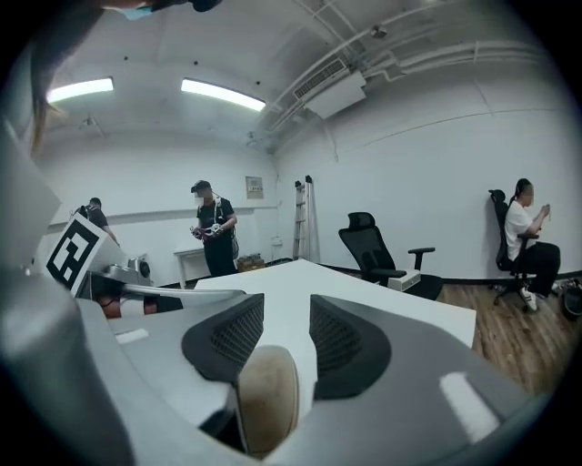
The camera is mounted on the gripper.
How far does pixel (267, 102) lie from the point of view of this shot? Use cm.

192 centimetres.

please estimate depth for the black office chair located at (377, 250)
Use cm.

108 centimetres.

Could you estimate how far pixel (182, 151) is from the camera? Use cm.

198 centimetres.

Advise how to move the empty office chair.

Hold the backrest and roll it slowly.

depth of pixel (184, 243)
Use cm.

208 centimetres.

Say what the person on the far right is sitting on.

The person on the far right is sitting on a black office chair.

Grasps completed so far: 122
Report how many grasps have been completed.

122 grasps have been completed so far.

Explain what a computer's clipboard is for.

A clipboard temporarily holds copied or cut data so that it can be pasted elsewhere.

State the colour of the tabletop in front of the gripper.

The tabletop is white.

